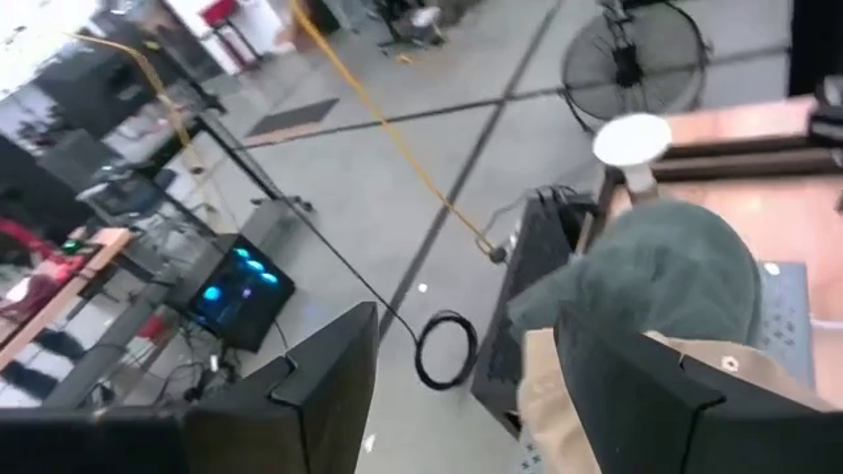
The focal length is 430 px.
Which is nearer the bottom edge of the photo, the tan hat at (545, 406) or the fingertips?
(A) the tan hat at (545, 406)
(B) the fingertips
A
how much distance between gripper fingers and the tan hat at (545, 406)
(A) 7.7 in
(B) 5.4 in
A
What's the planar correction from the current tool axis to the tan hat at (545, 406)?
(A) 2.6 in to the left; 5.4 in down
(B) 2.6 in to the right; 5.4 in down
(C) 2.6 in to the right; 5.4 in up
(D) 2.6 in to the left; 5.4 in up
B
